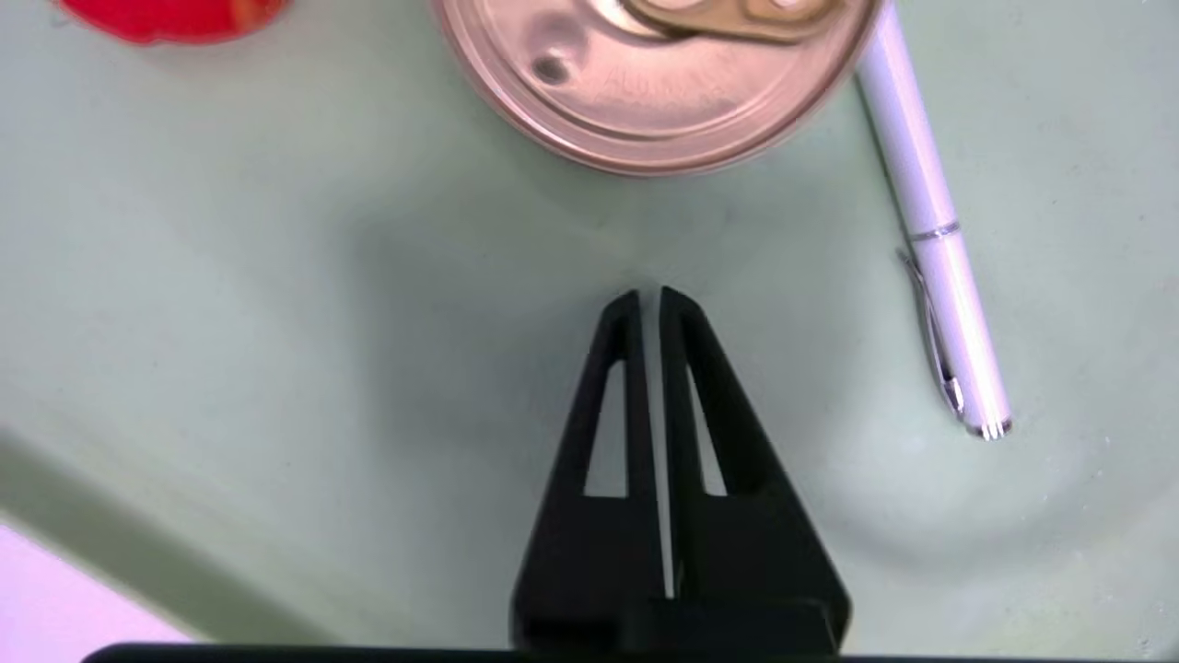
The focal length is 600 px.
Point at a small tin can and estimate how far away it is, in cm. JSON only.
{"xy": [648, 98], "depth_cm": 8.9}
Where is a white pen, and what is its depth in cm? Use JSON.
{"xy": [955, 334], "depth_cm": 12.8}
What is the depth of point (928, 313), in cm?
13.1
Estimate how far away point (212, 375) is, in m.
0.128
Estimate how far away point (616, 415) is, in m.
0.133
